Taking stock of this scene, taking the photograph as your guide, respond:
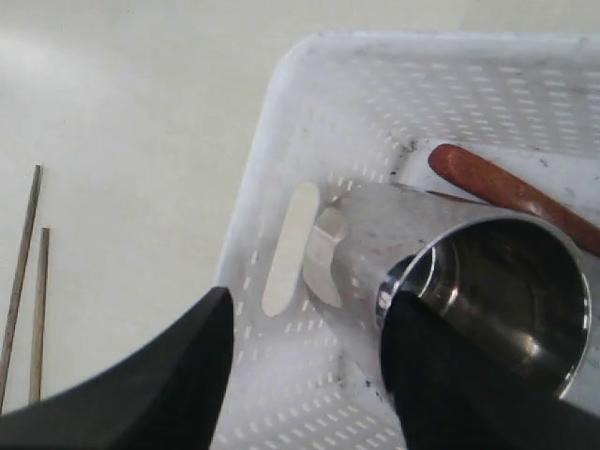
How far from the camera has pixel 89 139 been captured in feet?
1.243

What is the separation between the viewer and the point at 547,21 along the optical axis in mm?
198

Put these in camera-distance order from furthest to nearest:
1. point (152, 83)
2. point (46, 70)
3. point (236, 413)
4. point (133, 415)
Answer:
point (46, 70)
point (152, 83)
point (236, 413)
point (133, 415)

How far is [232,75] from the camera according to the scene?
298 mm

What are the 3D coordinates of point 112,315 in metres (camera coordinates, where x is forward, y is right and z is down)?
(0.329, -0.132, 0.078)

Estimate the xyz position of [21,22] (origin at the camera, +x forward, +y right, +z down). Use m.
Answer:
(0.481, -0.287, -0.190)

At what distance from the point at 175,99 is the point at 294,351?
0.672ft

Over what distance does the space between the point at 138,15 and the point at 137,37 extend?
2.0 centimetres

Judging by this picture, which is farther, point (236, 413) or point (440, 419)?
point (236, 413)

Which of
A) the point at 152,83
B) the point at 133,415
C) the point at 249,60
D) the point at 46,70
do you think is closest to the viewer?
the point at 133,415

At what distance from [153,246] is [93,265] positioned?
68 millimetres

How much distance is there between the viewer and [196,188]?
0.990 feet

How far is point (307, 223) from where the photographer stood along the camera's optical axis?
249 millimetres

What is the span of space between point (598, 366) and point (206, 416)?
146 mm

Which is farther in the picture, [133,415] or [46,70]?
[46,70]

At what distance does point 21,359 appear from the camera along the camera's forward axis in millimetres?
388

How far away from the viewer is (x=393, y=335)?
0.371 ft

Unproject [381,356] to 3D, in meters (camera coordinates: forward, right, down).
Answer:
(0.121, 0.021, 0.039)

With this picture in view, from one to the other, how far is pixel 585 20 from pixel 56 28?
0.431m

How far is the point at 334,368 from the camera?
218mm

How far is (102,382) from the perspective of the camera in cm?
7.2

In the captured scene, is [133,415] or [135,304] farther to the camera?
[135,304]

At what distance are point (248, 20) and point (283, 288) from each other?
172 millimetres
